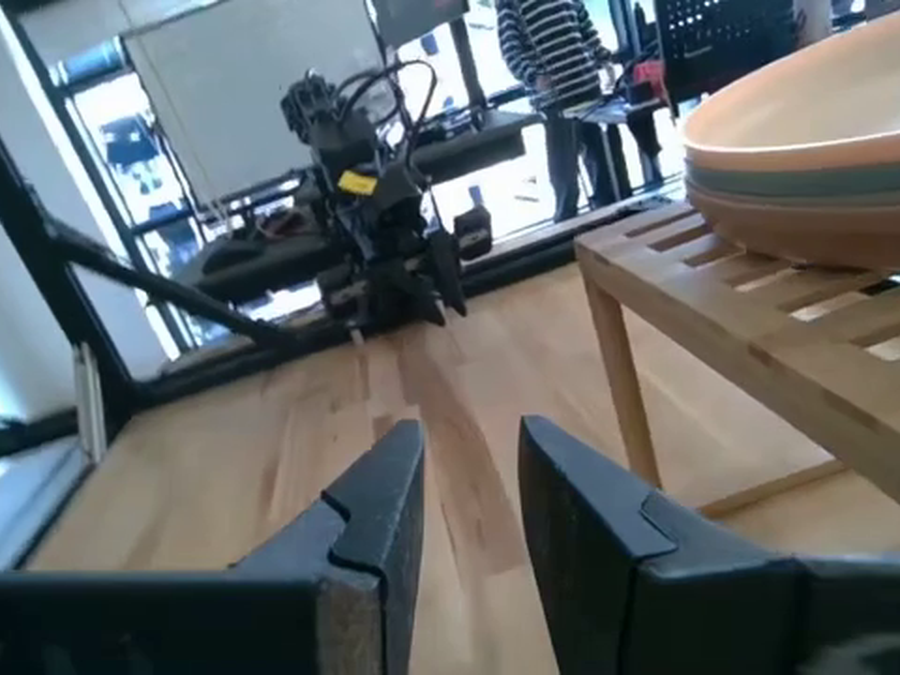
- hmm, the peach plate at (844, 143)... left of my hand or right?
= right
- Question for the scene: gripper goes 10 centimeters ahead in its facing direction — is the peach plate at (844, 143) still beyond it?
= nope
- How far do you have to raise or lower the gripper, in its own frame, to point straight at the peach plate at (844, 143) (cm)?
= 4.9 up
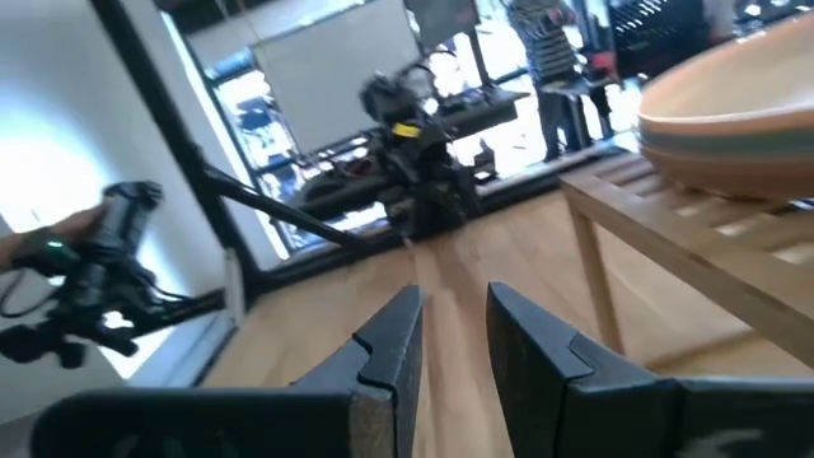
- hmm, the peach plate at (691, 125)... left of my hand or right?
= right
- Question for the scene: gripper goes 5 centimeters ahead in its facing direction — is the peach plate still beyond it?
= yep
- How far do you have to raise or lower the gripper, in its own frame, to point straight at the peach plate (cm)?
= 3.7 up
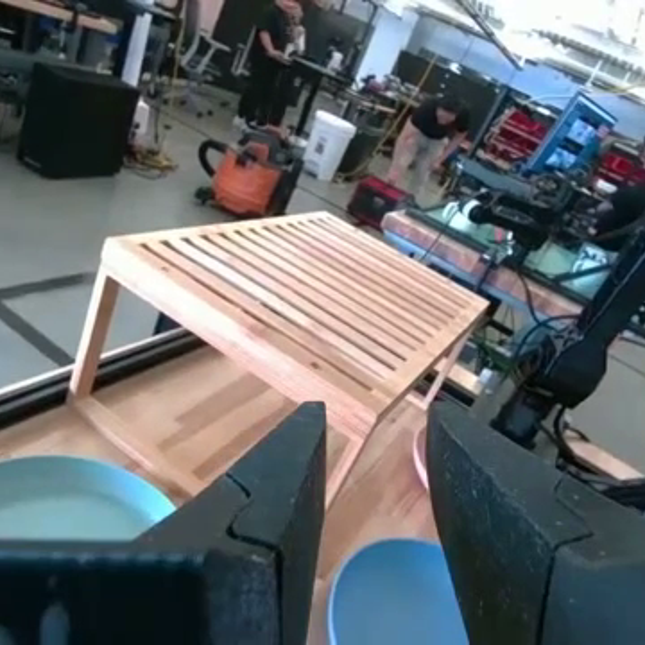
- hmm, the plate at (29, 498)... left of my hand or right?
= left
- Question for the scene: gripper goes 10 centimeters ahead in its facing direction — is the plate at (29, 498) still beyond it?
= yep
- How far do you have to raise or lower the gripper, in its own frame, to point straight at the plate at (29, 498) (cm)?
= 20.6 down
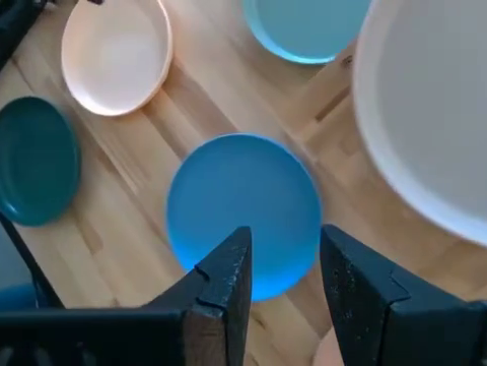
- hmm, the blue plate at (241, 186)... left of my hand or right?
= left
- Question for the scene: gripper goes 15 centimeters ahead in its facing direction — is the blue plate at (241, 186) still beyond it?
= yep
